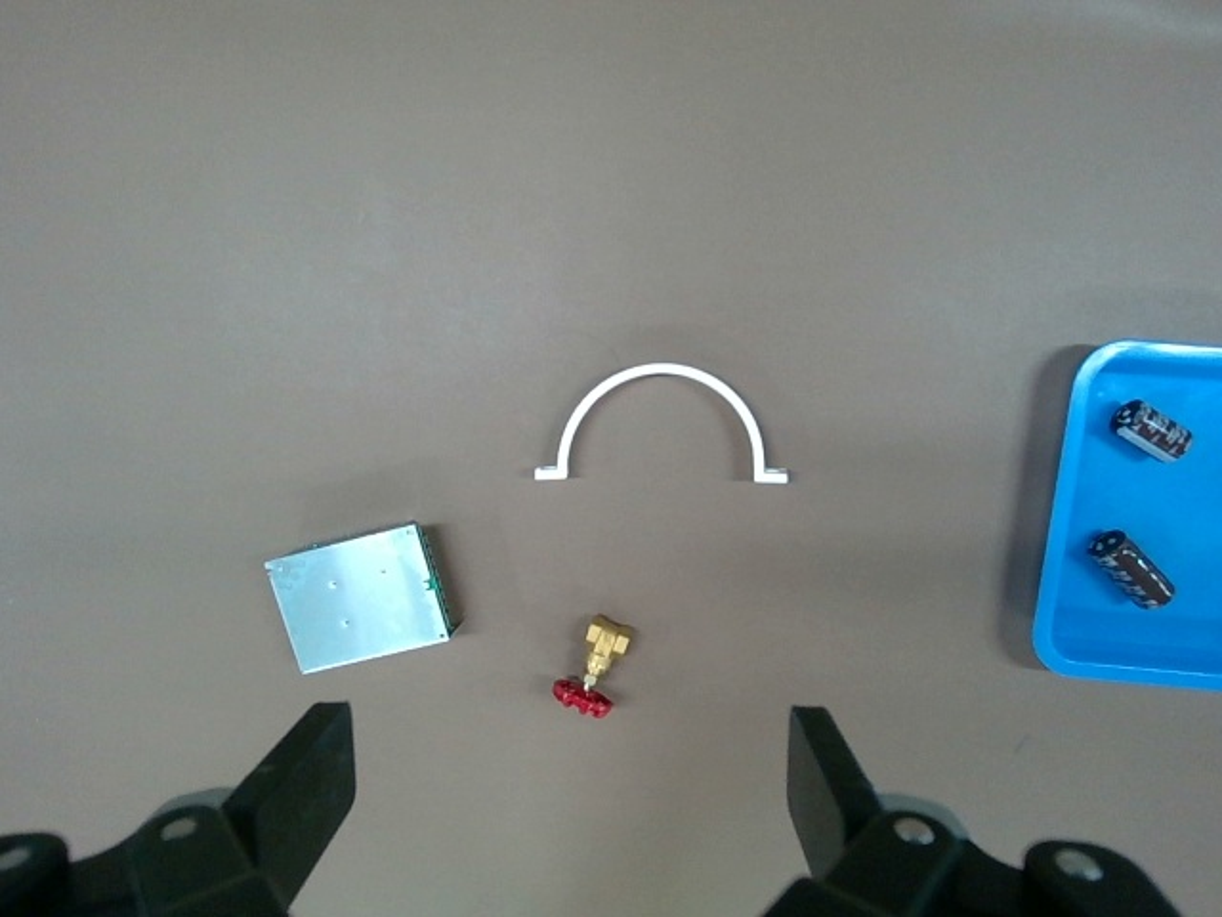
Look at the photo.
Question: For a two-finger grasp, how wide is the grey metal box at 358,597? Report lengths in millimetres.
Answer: 137 millimetres

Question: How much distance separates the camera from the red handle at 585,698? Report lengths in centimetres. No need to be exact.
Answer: 60 centimetres

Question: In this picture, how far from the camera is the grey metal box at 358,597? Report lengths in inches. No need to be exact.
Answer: 23 inches

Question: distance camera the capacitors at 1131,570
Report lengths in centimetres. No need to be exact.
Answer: 56 centimetres

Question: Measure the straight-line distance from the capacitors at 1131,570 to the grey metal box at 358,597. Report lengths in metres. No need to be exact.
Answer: 0.60 metres

